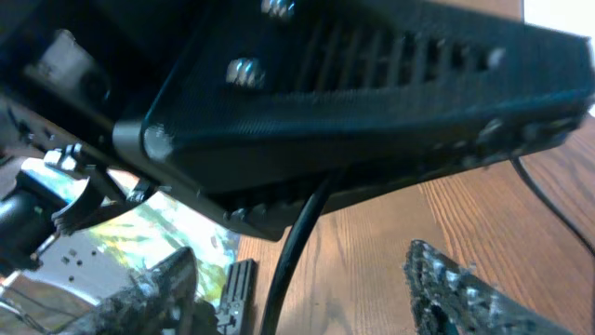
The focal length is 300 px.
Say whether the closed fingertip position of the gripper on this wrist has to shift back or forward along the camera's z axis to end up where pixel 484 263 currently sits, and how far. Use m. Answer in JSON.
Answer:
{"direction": "forward", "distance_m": 0.377}

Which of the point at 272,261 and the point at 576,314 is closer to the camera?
the point at 576,314

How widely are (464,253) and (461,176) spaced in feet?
0.605

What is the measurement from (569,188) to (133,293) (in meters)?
0.661

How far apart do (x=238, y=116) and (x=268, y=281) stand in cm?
64.1

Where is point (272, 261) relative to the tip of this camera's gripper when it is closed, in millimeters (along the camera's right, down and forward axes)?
(-49, 180, 582)

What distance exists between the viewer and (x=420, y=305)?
0.086 meters

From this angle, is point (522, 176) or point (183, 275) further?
point (522, 176)

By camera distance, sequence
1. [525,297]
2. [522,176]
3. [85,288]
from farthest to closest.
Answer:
[522,176] > [525,297] > [85,288]

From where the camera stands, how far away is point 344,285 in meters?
0.554

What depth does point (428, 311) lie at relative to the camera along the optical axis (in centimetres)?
8.3

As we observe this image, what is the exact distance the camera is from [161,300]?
72 mm

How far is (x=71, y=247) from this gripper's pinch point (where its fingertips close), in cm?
39.7

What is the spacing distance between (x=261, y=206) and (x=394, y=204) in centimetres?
61.3

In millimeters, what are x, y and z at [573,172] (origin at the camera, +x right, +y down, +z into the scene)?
(482, 11, 518)

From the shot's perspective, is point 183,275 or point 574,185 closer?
point 183,275

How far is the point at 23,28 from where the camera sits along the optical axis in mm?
53

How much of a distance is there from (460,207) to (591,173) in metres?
0.208

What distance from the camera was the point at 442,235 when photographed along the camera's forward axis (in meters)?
0.539

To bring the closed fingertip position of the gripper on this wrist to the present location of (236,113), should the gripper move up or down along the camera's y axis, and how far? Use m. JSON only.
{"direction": "up", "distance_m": 0.044}

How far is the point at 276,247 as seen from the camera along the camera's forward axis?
70.8 cm

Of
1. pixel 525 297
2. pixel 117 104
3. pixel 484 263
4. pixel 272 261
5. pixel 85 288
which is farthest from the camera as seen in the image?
pixel 272 261

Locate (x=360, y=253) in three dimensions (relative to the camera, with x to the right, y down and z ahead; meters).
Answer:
(0.128, 0.171, 0.591)

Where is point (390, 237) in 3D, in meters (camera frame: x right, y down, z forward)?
(0.185, 0.139, 0.586)

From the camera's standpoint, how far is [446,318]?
0.255 feet

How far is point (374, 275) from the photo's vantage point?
1.779ft

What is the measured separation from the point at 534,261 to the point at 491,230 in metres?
0.075
